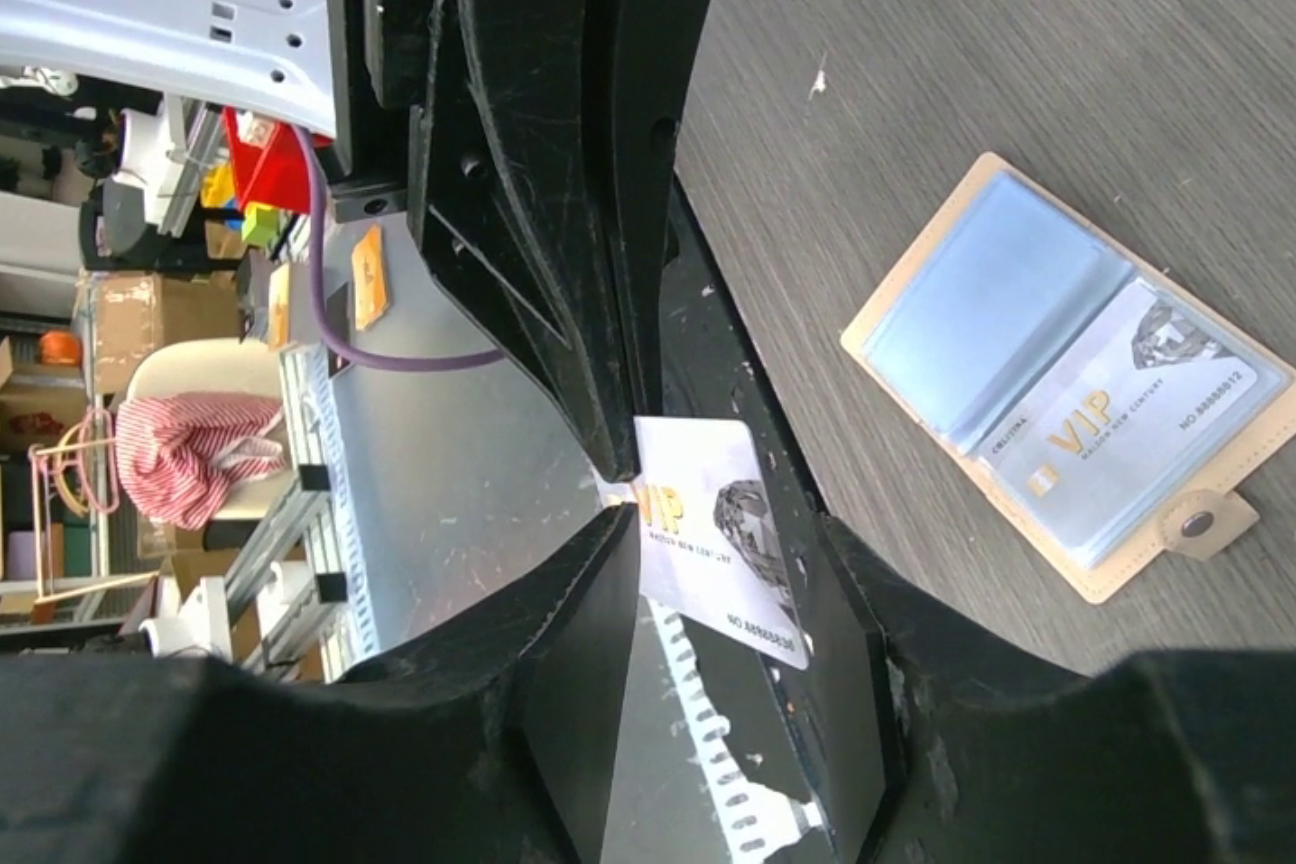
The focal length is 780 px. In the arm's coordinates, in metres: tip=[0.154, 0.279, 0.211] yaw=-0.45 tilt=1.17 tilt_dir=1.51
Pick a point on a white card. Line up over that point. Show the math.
White card: at (713, 565)
Spot straight below the gripper: (760, 523)
Gap right in the picture ≈ -0.021 m
Gap up in the picture ≈ -0.009 m
Picture right, in the arm's axes = (cos(yaw), sin(yaw)) = (cos(-0.45), sin(-0.45)) = (0.900, -0.435)
Picture up, in the arm's axes = (-sin(yaw), cos(yaw)) = (0.435, 0.900)
Move = gap right × picture right + gap up × picture up = -0.021 × (0.900, -0.435) + (-0.009) × (0.435, 0.900) = (-0.023, 0.001) m
New position = tip + move = (0.154, 0.279) + (-0.023, 0.001) = (0.131, 0.280) m
Length of the move = √((-0.023)² + 0.001²) = 0.023 m
Already lined up (within 0.02 m)? 0.023 ≥ 0.02, so no
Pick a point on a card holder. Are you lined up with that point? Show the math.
Card holder: at (1096, 395)
Spot straight below the gripper: (760, 523)
Gap right in the picture ≈ 0.015 m
Gap up in the picture ≈ 0.049 m
Picture right, in the arm's axes = (cos(yaw), sin(yaw)) = (cos(-0.45), sin(-0.45)) = (0.900, -0.435)
Picture up, in the arm's axes = (-sin(yaw), cos(yaw)) = (0.435, 0.900)
Move = gap right × picture right + gap up × picture up = 0.015 × (0.900, -0.435) + 0.049 × (0.435, 0.900) = (0.035, 0.038) m
New position = tip + move = (0.154, 0.279) + (0.035, 0.038) = (0.189, 0.317) m
Length of the move = √(0.035² + 0.038²) = 0.052 m
Lined up (within 0.02 m)? 0.052 ≥ 0.02, so no
